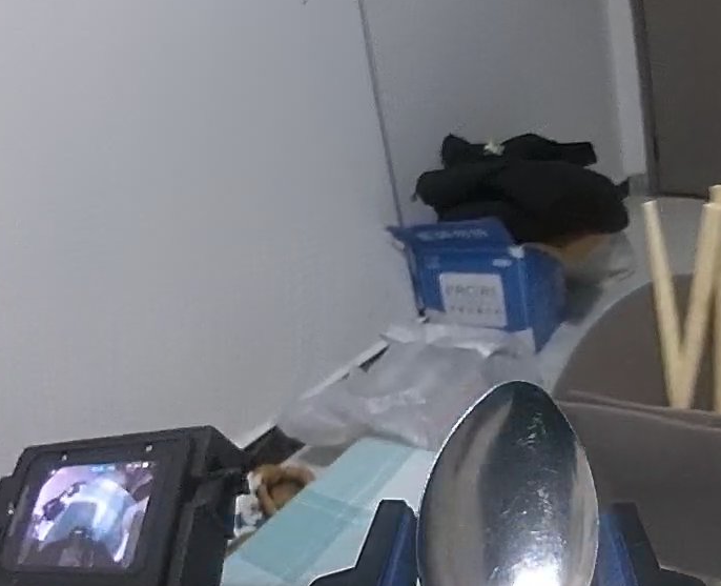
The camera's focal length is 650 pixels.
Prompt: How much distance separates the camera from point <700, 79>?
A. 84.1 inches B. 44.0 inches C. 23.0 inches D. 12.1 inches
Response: A. 84.1 inches

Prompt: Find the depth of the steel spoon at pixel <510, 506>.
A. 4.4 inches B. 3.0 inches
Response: A. 4.4 inches

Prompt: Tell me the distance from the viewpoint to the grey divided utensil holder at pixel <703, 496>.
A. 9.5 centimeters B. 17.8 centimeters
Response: B. 17.8 centimeters

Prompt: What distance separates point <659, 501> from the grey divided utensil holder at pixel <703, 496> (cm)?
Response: 1.7 centimeters

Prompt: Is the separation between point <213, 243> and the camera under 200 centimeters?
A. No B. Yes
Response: B. Yes

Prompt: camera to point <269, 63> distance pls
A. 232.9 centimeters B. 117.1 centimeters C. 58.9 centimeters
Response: B. 117.1 centimeters

